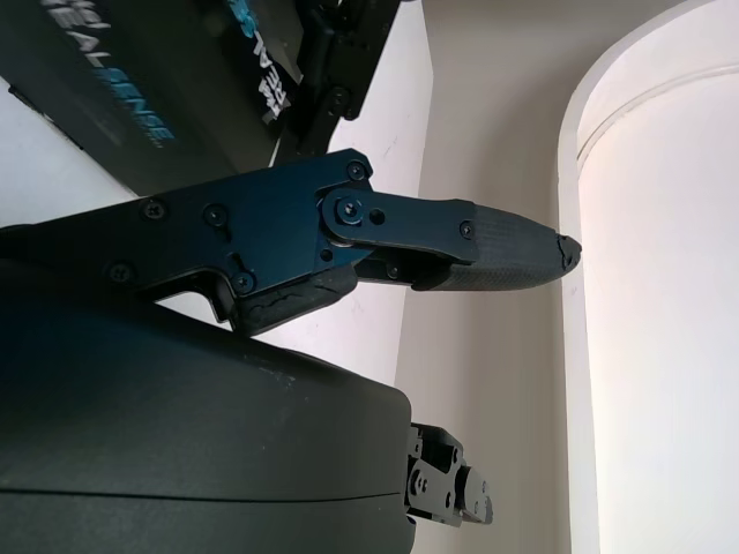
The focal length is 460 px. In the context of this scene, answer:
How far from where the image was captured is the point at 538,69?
36.29 inches

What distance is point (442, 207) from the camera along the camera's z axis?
9.9 centimetres

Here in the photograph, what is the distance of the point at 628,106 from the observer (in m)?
0.849

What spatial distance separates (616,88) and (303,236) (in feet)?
3.005

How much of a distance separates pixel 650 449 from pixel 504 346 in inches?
9.05

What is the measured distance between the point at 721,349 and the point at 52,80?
769 mm

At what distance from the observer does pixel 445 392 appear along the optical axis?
64.8 centimetres

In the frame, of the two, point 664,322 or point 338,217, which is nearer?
point 338,217

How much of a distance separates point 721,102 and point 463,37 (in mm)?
529

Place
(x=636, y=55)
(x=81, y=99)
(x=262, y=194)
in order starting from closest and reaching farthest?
1. (x=262, y=194)
2. (x=81, y=99)
3. (x=636, y=55)

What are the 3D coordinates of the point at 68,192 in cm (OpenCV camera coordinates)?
(-12.4, -3.4, 17.9)

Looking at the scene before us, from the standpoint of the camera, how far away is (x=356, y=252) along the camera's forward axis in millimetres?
90

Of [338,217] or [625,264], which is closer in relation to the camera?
[338,217]

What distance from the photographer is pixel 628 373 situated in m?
0.648

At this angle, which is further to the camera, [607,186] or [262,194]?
[607,186]

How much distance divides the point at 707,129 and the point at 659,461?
0.569 m

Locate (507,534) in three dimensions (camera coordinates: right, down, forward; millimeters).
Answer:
(155, 310, 543)

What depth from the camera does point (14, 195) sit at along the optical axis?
0.159m

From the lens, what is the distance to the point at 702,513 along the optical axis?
554mm

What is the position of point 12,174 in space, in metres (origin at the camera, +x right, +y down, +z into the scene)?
(-0.129, -0.036, 0.158)

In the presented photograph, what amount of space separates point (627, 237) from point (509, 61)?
18.35 inches

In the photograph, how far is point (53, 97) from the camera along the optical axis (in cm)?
15.5

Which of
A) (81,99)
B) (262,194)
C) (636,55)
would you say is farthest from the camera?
(636,55)
